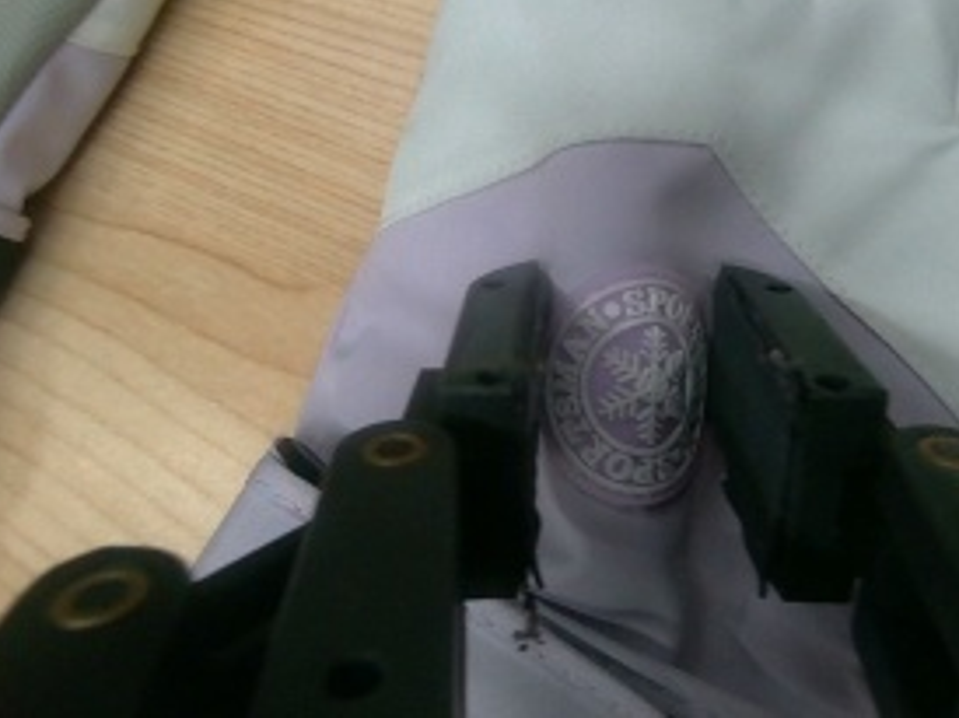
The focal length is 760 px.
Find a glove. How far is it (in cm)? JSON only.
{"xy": [778, 78], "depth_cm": 9.8}
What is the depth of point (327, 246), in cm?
15.5
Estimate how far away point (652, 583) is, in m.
0.088
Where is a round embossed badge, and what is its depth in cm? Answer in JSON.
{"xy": [628, 369], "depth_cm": 9.3}
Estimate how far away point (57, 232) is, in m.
0.166
